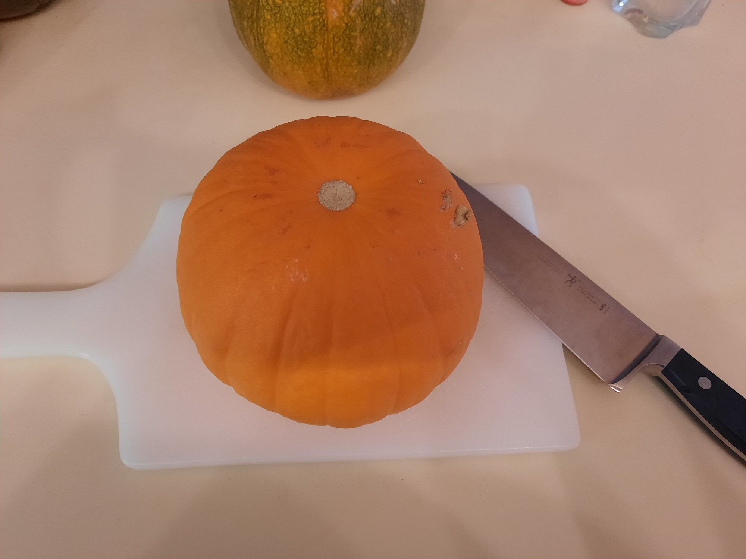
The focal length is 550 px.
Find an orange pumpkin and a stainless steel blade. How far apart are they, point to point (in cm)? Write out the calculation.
Orange pumpkin: at (331, 271), depth ≈ 27.6 cm
Stainless steel blade: at (565, 296), depth ≈ 38.2 cm
Difference across the image ≈ 15.6 cm
Depth difference = 38.2 − 27.6 = 10.6 cm
Distance = √(difference across the image² + depth difference²) = √(15.6² + 10.6²) = 18.9 cm
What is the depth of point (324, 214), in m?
0.288
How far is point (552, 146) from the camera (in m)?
0.492
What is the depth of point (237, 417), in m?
0.357
